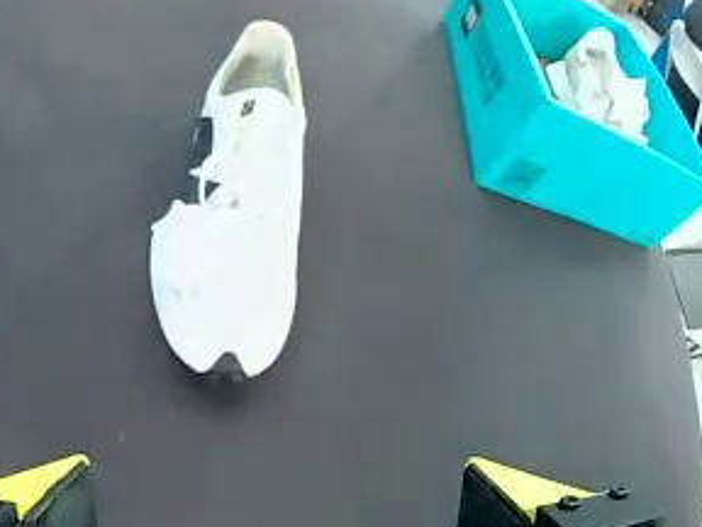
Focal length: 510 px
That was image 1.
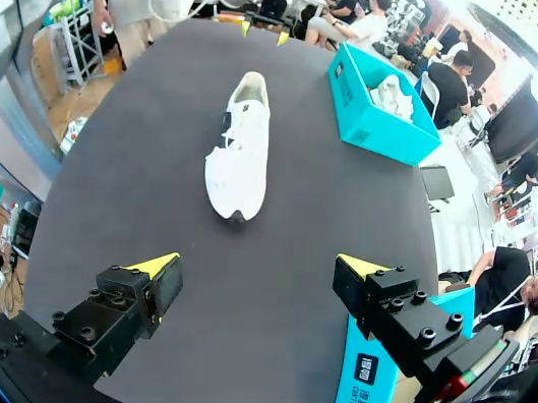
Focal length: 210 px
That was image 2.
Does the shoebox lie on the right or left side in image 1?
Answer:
right
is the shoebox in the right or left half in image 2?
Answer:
right
